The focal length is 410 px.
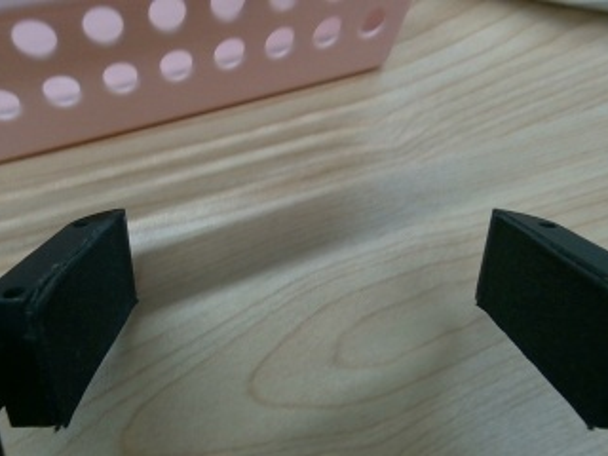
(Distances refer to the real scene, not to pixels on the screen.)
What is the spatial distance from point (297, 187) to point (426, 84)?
6.4cm

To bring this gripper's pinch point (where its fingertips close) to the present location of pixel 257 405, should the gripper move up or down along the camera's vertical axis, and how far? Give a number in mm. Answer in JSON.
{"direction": "down", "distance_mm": 33}

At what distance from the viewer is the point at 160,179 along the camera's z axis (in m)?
0.117

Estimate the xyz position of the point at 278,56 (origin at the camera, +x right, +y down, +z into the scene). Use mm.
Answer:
(-8, -51, 121)

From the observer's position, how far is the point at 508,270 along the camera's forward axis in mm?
88

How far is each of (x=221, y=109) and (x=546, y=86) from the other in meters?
0.116

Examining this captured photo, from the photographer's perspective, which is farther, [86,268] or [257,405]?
[257,405]

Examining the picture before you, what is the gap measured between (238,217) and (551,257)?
74 mm

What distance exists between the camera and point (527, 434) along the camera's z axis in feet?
0.322

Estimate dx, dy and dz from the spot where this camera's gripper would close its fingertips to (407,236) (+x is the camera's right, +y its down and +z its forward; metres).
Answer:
(0.028, -0.005, 0.005)

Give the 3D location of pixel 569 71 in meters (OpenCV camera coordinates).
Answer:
(0.097, -0.058, 0.159)

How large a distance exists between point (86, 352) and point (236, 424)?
0.125 feet

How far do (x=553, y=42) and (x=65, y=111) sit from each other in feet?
0.578

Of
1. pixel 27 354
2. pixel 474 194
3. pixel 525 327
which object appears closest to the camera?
pixel 27 354

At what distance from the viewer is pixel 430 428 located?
0.315 ft

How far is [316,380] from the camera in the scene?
0.098 m

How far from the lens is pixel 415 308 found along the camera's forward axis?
10.9 centimetres

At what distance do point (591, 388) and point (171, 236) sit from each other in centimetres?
9.4

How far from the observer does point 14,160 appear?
4.50 inches

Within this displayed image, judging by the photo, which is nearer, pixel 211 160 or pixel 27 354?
pixel 27 354

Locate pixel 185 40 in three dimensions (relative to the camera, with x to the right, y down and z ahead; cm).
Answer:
(-3.0, -4.8, 10.3)

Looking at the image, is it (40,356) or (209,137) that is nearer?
(40,356)

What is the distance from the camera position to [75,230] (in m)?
0.078

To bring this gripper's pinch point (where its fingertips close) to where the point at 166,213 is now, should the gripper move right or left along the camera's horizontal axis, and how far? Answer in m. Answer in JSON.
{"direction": "left", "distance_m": 0.039}

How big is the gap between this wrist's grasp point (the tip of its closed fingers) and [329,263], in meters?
0.007

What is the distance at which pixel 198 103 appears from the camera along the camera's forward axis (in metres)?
0.124

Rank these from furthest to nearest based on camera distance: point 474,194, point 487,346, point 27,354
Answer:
point 474,194, point 487,346, point 27,354
